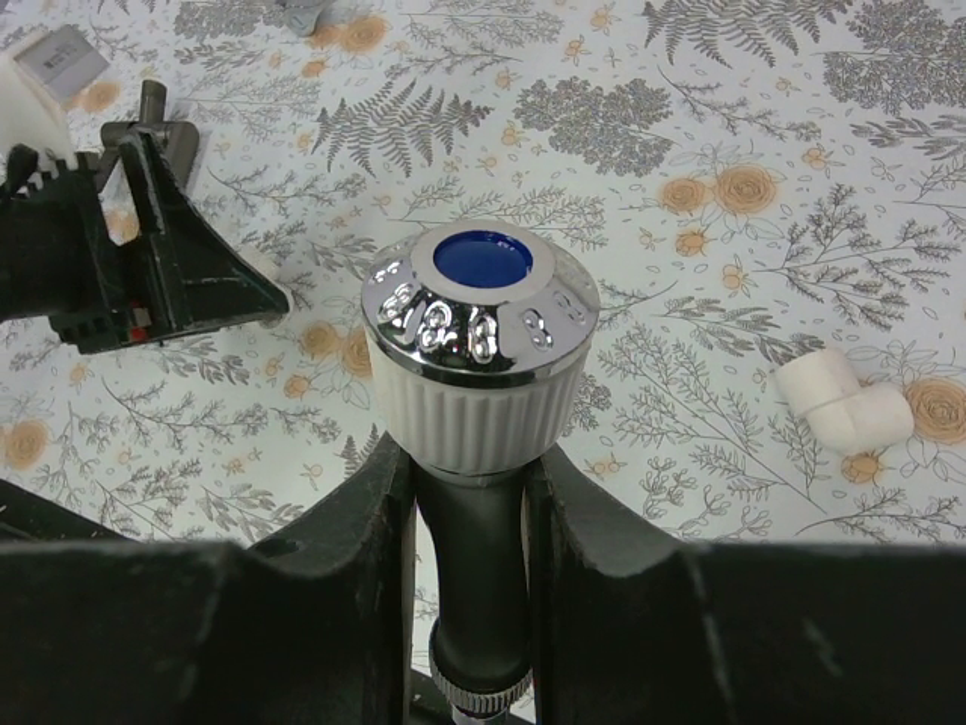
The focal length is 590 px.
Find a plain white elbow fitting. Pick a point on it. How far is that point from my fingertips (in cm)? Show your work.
Where the fingertips would meet: at (472, 434), depth ≈ 14.9 cm
Plain white elbow fitting: at (853, 419), depth ≈ 31.3 cm
Ahead = object depth - fingertip depth = 31.3 - 14.9 = 16.4 cm
Right of the fingertips ≈ 20.2 cm
Down from the fingertips ≈ 1.2 cm
Straight-line distance = sqrt(ahead^2 + right^2 + down^2) = sqrt(16.4^2 + 20.2^2 + 1.2^2) = 26.0 cm
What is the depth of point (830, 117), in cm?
41.1
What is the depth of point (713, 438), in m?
0.357
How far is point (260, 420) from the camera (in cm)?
42.7
